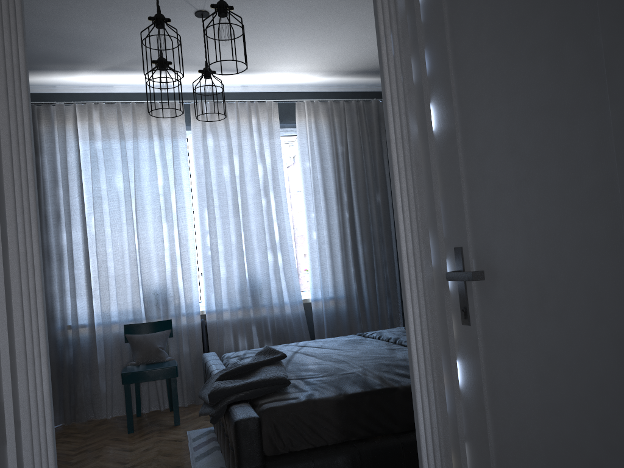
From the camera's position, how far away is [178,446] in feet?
12.2

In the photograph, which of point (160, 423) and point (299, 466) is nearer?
point (299, 466)

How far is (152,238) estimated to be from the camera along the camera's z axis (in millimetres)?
4884

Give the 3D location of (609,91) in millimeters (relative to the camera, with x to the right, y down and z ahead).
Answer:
(514, -262, 934)

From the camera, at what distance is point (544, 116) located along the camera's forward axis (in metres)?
1.11

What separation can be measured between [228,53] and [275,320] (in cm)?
242

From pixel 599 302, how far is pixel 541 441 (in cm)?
38

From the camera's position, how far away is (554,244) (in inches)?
43.6

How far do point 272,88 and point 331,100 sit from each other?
0.62 meters

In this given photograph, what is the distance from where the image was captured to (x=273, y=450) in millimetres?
2346

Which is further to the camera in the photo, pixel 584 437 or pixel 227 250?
pixel 227 250

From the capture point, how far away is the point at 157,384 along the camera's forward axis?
15.6 ft

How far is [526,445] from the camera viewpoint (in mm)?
1248

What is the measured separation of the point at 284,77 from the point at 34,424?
447cm

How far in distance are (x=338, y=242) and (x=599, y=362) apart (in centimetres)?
435

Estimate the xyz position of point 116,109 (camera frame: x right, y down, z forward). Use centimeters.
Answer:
(-176, -119, 486)

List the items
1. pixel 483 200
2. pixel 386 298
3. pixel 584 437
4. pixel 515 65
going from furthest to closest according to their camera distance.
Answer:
1. pixel 386 298
2. pixel 483 200
3. pixel 515 65
4. pixel 584 437

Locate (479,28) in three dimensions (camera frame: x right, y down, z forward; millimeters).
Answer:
(402, -513, 1298)

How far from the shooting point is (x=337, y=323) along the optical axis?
527cm

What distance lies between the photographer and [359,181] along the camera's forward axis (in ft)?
17.8

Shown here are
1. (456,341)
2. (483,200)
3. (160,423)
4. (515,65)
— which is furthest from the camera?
(160,423)

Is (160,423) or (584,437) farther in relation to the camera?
(160,423)

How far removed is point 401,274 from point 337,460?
1.10 m
